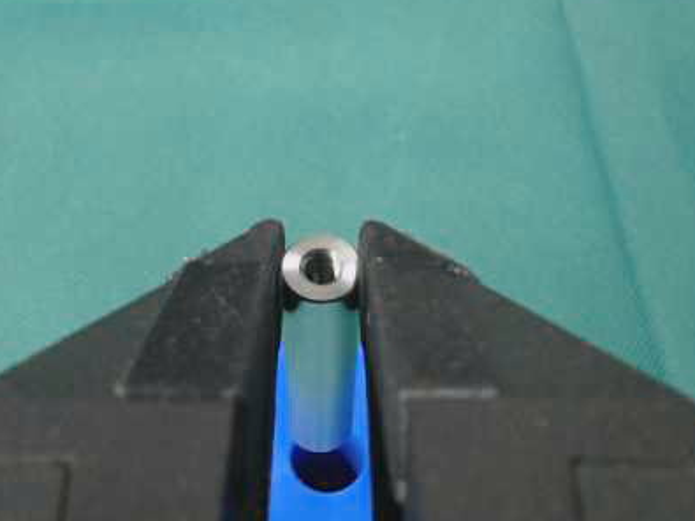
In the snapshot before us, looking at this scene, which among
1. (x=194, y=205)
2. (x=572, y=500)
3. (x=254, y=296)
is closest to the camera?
(x=572, y=500)

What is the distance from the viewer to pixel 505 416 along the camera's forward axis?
9.5 cm

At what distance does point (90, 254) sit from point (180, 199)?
0.089 feet

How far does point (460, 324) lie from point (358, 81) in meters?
0.21

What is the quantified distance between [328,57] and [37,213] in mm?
92

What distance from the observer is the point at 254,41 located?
32.4 cm

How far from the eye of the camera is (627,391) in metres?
0.10

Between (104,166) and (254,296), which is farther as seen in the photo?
(104,166)

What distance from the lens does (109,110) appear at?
0.31 metres

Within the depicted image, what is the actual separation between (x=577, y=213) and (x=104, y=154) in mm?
126

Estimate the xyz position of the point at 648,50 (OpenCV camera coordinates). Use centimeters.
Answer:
(8.7, -6.1, 33.1)

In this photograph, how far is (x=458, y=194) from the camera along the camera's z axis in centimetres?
30.1

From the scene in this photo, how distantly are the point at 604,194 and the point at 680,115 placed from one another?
37 mm

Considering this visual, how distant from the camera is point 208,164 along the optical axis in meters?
0.30

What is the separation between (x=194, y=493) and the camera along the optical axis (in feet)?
0.28

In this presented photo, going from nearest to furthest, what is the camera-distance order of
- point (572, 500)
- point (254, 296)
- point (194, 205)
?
point (572, 500) < point (254, 296) < point (194, 205)

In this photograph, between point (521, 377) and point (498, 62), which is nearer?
point (521, 377)

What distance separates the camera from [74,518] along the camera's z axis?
80 millimetres

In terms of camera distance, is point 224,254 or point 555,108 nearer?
point 224,254

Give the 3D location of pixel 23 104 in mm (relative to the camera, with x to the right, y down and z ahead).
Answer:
(-88, -42, 308)

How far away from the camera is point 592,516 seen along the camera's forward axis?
3.21 inches

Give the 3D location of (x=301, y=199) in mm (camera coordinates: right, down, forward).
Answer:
(-12, -16, 297)
